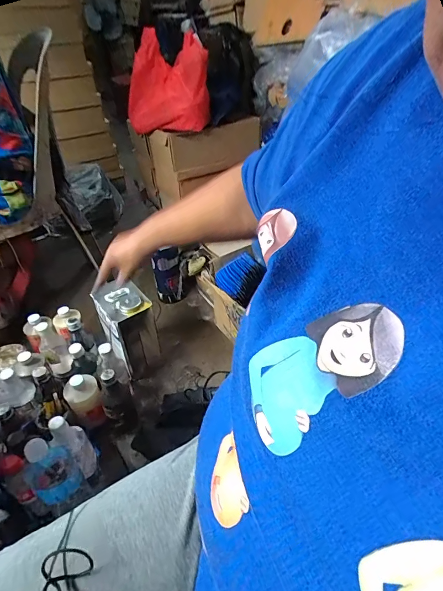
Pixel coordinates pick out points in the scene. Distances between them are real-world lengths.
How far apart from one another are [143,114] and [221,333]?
2.257 feet

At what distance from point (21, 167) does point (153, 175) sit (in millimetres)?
416

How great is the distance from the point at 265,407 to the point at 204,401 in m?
0.61

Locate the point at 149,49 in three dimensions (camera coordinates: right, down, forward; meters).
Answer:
(-0.191, -0.657, 0.920)

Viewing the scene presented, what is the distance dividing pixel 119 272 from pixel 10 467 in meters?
0.40

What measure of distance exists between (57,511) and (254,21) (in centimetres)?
126.5

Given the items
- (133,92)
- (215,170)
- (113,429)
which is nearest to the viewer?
(113,429)

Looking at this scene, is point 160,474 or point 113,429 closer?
point 160,474

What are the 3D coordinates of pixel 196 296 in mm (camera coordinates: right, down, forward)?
(-86, 3, 1212)

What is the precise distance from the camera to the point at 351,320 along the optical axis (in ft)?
0.57

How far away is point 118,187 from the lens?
1906 millimetres

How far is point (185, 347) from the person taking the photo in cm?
105.6

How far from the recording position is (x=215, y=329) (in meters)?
1.11

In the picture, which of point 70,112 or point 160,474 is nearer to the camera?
point 160,474

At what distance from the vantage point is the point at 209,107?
1.00 metres

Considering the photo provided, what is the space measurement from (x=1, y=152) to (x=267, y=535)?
2.931 feet

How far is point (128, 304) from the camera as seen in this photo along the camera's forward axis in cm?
86.0

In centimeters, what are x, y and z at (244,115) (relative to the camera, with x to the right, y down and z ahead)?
(7.1, -55.9, 106.9)

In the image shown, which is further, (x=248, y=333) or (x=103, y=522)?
(x=103, y=522)

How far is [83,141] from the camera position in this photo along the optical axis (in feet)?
5.53

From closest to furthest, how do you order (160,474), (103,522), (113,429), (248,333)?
(248,333)
(103,522)
(160,474)
(113,429)

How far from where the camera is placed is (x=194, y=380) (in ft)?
3.11

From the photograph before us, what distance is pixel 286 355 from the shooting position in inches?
7.10
